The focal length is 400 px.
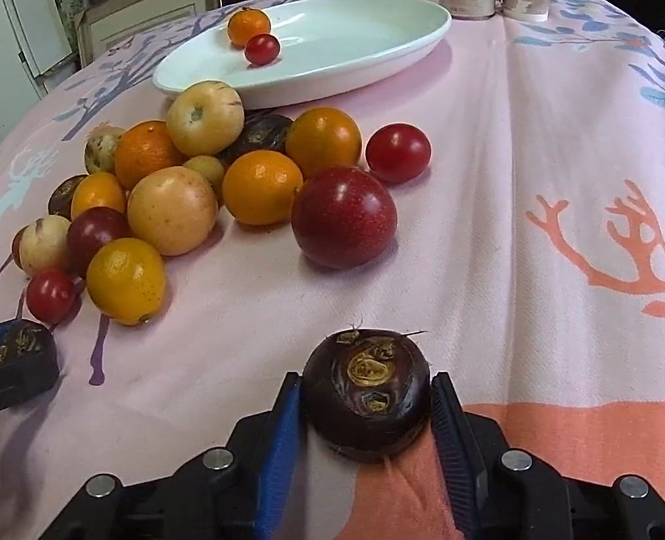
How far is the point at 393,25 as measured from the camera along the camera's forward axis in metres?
0.336

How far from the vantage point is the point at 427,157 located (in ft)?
0.605

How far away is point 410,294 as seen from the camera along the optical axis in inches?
5.90

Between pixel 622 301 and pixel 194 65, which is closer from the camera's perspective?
pixel 622 301

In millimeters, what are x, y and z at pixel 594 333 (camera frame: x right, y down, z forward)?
(92, 22, 120)

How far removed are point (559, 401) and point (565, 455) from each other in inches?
0.74

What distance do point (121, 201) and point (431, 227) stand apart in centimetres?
17.1

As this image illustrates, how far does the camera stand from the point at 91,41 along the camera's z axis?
44.98 inches

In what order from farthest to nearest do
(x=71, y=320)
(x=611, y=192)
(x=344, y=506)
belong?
(x=71, y=320)
(x=611, y=192)
(x=344, y=506)

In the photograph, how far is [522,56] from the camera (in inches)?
10.74

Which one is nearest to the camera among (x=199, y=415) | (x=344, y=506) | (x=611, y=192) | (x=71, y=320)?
(x=344, y=506)

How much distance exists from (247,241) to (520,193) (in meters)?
0.130

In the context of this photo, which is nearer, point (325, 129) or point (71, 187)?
point (325, 129)

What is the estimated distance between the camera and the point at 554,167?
0.580 ft

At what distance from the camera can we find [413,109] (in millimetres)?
242

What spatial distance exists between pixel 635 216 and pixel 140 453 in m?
0.232

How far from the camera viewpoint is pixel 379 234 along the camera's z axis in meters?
0.148

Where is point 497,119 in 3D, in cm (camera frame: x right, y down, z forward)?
(9.8, -9.3, 21.7)

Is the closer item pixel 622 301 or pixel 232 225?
pixel 622 301

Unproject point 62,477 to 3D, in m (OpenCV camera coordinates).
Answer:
(-0.116, 0.084, 0.124)

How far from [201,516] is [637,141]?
0.260 m

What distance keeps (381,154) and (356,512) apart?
5.92 inches

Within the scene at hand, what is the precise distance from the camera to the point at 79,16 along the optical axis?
42.98 inches
